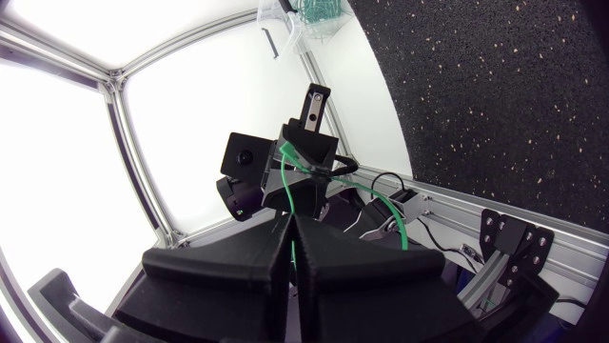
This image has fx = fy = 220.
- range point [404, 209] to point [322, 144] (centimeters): 35.4
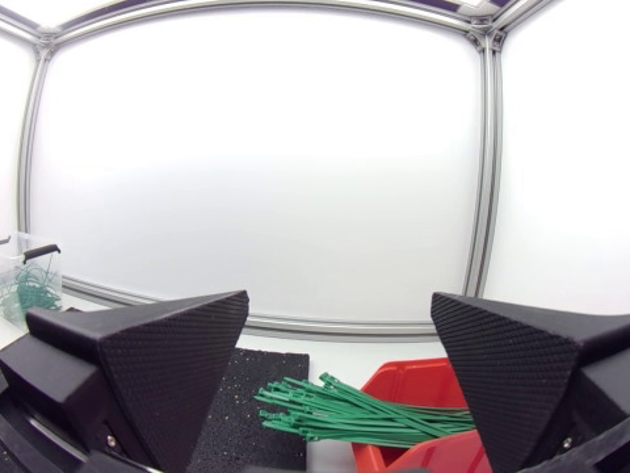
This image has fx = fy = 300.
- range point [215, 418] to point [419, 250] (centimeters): 52.4
